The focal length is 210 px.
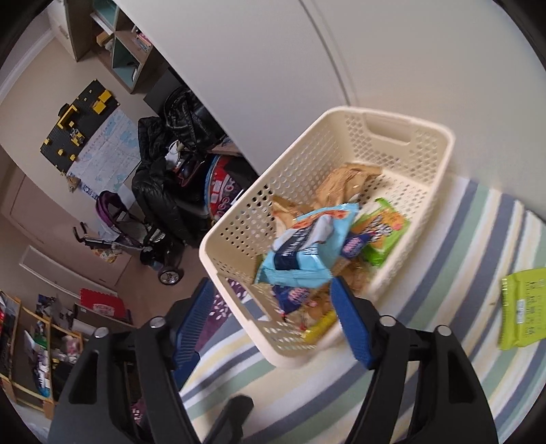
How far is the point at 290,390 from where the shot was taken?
0.564 ft

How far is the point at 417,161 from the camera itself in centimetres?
22.5

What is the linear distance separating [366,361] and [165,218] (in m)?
1.215

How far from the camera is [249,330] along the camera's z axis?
0.158m

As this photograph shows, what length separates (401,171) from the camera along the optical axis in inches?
10.42

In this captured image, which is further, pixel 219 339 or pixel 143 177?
pixel 143 177

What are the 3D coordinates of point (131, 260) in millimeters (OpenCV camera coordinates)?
(-1875, 509, 2313)

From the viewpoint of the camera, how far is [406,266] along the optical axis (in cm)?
21.0

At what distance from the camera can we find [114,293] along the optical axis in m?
2.151

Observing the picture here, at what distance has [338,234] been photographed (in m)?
0.191

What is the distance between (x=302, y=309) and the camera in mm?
203

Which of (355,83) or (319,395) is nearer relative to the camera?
(319,395)

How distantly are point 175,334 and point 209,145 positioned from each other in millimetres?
935

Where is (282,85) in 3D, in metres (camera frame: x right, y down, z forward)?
(0.017, -0.243, 0.320)

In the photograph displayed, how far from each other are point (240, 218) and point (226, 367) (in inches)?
7.50

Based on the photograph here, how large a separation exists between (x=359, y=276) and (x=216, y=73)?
18.82 inches

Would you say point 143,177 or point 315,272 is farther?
point 143,177
